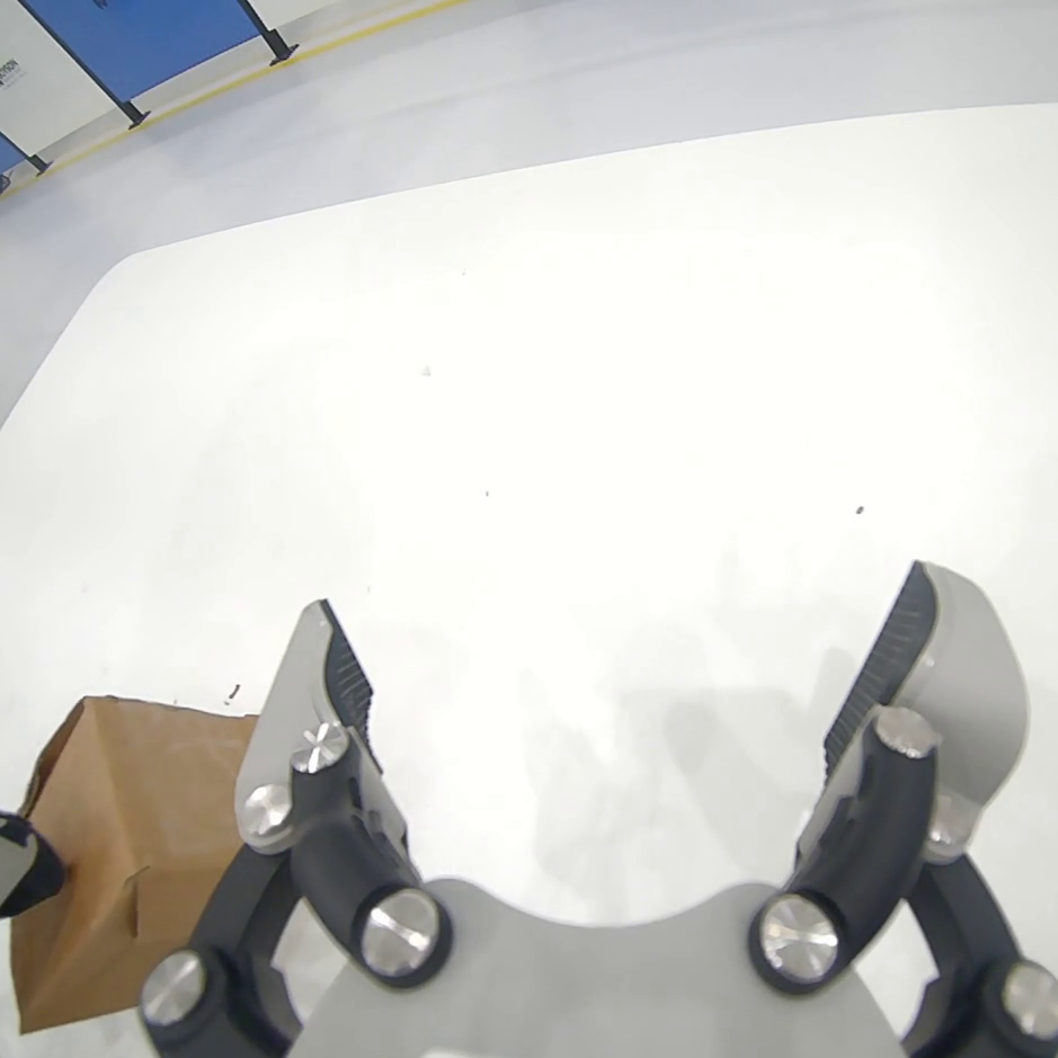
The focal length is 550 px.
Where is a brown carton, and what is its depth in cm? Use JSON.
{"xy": [129, 794], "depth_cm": 16.8}
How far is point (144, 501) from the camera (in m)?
0.363
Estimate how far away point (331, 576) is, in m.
0.283
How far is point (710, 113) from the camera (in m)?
1.463
